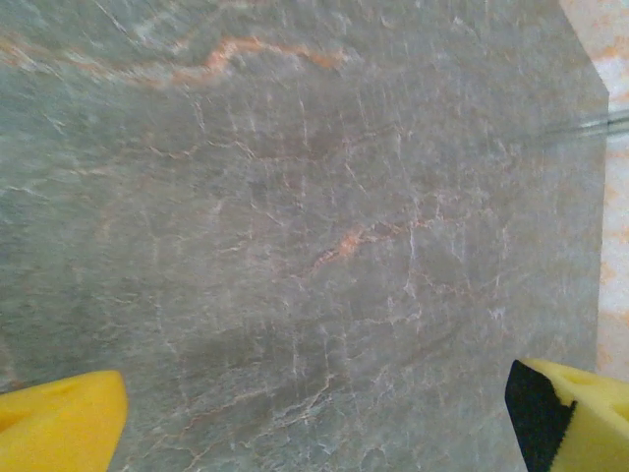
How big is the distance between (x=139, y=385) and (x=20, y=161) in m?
0.087

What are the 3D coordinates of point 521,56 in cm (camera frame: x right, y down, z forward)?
(21.0, -17.9, 37.9)

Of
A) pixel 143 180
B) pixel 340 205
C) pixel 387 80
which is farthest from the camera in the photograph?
pixel 387 80

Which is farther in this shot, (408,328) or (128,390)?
(408,328)

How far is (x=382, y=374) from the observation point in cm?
23.7

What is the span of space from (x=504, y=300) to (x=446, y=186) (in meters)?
0.141

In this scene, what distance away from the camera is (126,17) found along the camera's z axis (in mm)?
140

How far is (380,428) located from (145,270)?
0.175 m

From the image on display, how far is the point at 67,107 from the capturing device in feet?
0.420

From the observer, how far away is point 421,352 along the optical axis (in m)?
0.265

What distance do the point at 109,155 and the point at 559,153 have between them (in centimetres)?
49.5

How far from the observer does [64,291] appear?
12.7cm

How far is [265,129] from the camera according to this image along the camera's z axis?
0.591ft

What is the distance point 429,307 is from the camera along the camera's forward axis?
272 mm

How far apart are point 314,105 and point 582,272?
1.652 feet

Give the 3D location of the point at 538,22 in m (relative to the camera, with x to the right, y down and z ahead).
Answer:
(0.244, -0.230, 0.410)

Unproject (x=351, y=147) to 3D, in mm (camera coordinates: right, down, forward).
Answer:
(24, -50, 219)

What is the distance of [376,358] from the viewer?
0.234 m

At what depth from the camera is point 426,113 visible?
10.56 inches

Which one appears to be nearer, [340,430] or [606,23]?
[340,430]

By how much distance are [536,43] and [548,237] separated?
20.9cm

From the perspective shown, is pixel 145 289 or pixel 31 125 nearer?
pixel 31 125

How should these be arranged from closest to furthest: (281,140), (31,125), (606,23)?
(31,125), (281,140), (606,23)
